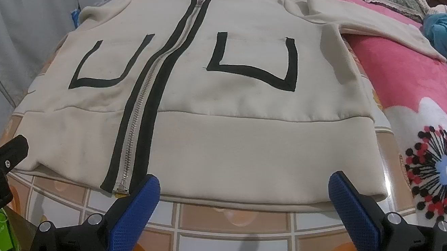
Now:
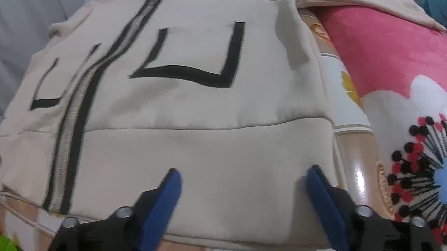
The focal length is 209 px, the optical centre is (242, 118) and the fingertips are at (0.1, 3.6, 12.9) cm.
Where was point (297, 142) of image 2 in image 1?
[354, 133]
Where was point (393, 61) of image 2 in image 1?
[406, 85]
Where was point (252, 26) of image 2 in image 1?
[300, 44]
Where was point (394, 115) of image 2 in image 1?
[407, 123]
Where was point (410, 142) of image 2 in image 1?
[419, 142]
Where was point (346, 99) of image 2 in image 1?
[377, 109]
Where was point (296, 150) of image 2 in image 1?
[353, 139]
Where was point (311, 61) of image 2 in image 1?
[357, 79]
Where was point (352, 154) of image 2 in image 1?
[384, 146]
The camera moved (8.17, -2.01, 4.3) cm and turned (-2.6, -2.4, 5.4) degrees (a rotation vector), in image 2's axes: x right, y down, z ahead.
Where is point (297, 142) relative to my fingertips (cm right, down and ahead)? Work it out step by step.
In image 1: (354, 133)
Lens distortion: too large to triangulate
Depth by eye ≈ 14.1 cm
Right of the camera = (x − centre x) × depth ÷ focal length = (297 − 242) × 14.1 ÷ 209 = 3.7 cm
Down from the camera = (y − centre y) × depth ÷ focal length = (142 − 118) × 14.1 ÷ 209 = 1.6 cm
Offset = (right, down, depth) − fingertips = (3.7, 1.6, 14.1) − (0.1, 3.6, 12.9) = (3.6, -2.0, 1.2) cm
Is that point where the fingertips would close? no
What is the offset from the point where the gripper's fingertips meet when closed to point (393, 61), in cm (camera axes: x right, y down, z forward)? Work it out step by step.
In image 1: (406, 85)
Lens distortion: too large to triangulate
Depth by eye ≈ 18.1 cm
Right of the camera ≈ 16.7 cm
Down from the camera ≈ -6.2 cm
Offset = (right, down, depth) − fingertips = (16.7, -6.2, 18.1) − (0.1, 3.6, 12.9) = (16.6, -9.8, 5.2) cm
Is that point where the fingertips would close? no
